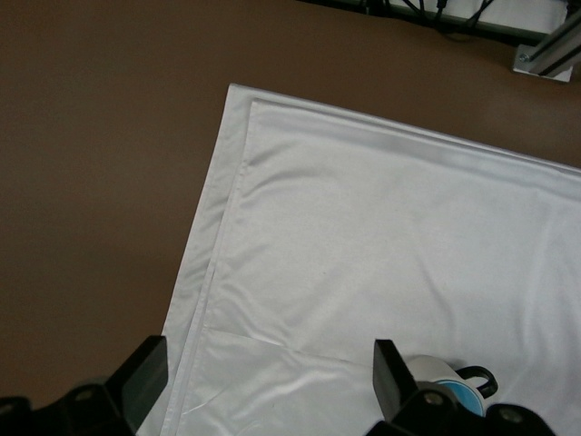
Required end-effector translation to the mug at (434, 371)?
Right 0.193 metres, down 0.156 metres, forward 0.278 metres
